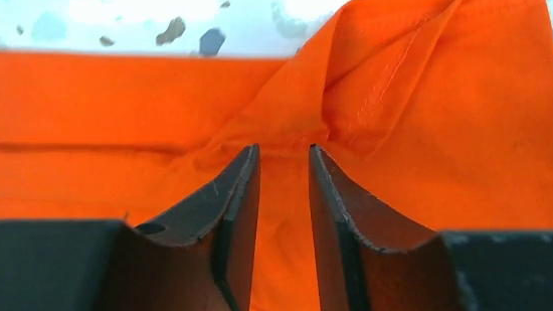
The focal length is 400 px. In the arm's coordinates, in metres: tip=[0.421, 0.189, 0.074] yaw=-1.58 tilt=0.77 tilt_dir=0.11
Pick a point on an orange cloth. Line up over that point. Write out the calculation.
Orange cloth: at (433, 90)
Where the gripper would land: (294, 135)
Error right in the image: about 0.067 m
Error up in the image: about 0.022 m
Image right, in the arm's axes = (cos(yaw), sin(yaw)) = (cos(-1.58), sin(-1.58)) = (-0.009, -1.000)
Image up, in the arm's axes = (-sin(yaw), cos(yaw)) = (1.000, -0.009)
Move = error right * image right + error up * image up = 0.067 * (-0.009, -1.000) + 0.022 * (1.000, -0.009) = (0.021, -0.067) m
Goal = tip + move = (0.421, 0.189) + (0.021, -0.067) = (0.442, 0.122) m
Length of the move = sqrt(0.021^2 + (-0.067)^2) = 0.070 m
Lined up already (within 0.02 m)? 0.070 >= 0.02, so no
